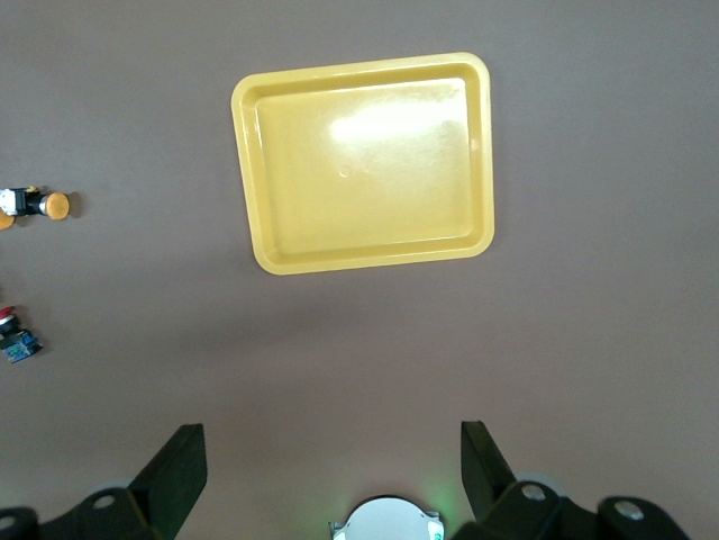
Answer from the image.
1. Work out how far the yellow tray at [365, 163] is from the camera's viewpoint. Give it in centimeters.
59.9 cm.
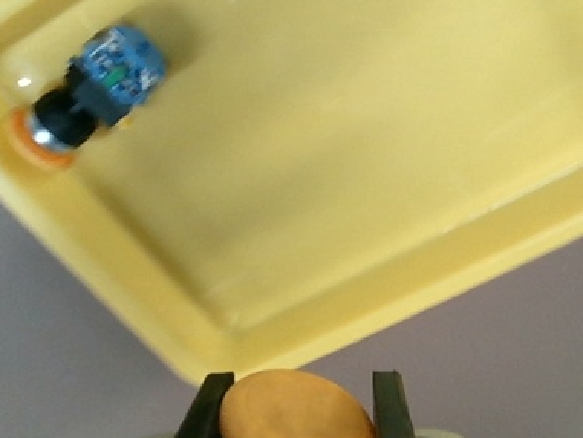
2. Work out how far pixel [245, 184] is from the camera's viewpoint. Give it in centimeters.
33.9 cm.
